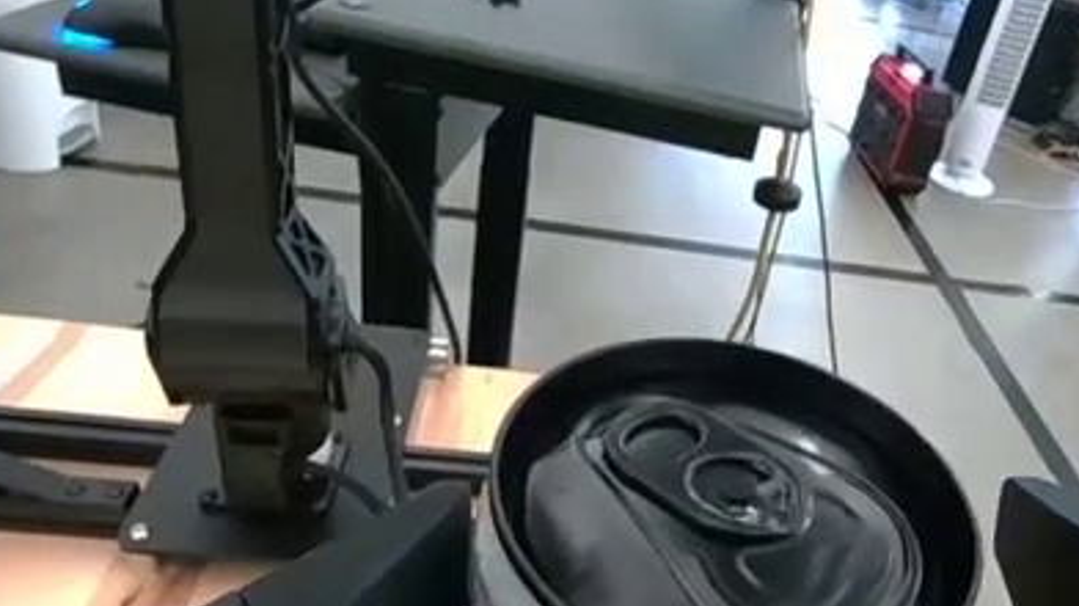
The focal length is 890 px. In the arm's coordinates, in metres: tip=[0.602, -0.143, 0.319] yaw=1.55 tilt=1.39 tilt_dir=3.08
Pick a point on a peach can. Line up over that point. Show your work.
Peach can: at (711, 601)
Spot straight below the gripper: (747, 509)
Error right in the picture: about -0.006 m
Error up in the picture: about -0.021 m
Picture right, in the arm's axes = (cos(yaw), sin(yaw)) = (cos(1.55), sin(1.55)) = (0.021, 1.000)
Picture up, in the arm's axes = (-sin(yaw), cos(yaw)) = (-1.000, 0.021)
Move = error right * picture right + error up * picture up = -0.006 * (0.021, 1.000) + (-0.021) * (-1.000, 0.021) = (0.021, -0.006) m
Target = tip + move = (0.602, -0.143) + (0.021, -0.006) = (0.623, -0.149) m
Length of the move = sqrt(0.021^2 + (-0.006)^2) = 0.022 m
Lined up already (within 0.02 m)? 0.022 >= 0.02, so no
